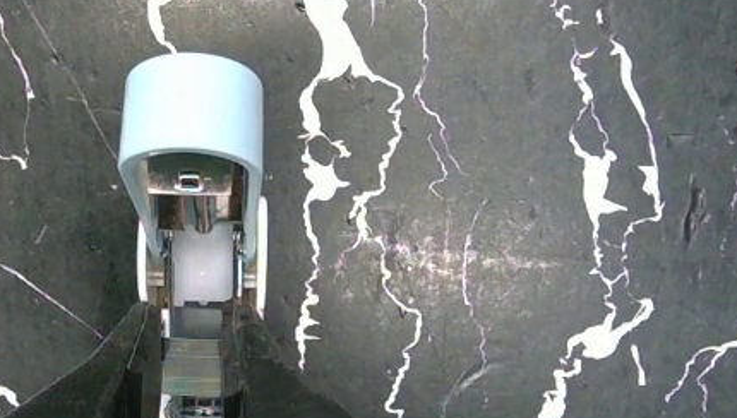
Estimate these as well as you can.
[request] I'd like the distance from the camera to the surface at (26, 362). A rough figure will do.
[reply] Approximately 18 cm
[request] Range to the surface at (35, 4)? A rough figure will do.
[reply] Approximately 16 cm
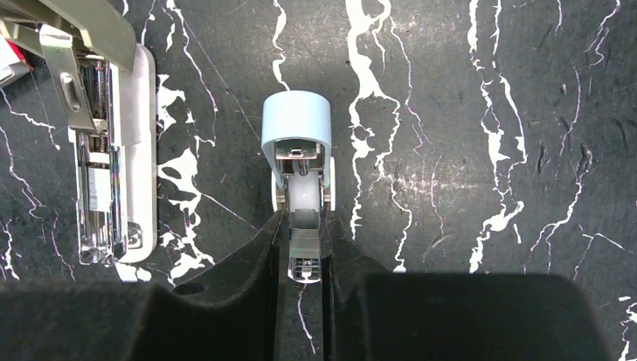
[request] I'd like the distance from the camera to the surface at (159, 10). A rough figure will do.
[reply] Approximately 17 cm
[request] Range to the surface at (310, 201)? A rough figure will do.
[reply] Approximately 16 cm
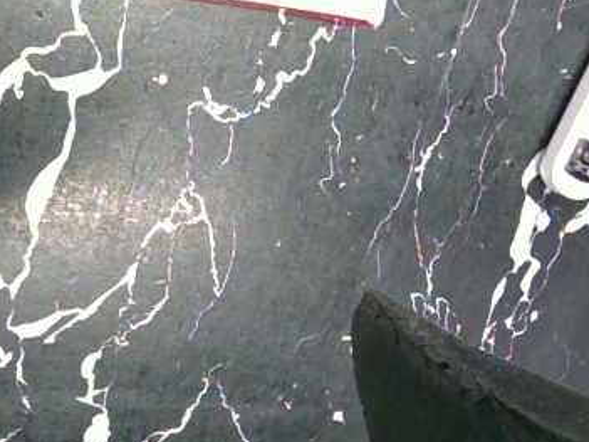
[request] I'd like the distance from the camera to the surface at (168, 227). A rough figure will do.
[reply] Approximately 22 cm
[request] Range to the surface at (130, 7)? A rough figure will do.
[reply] Approximately 20 cm
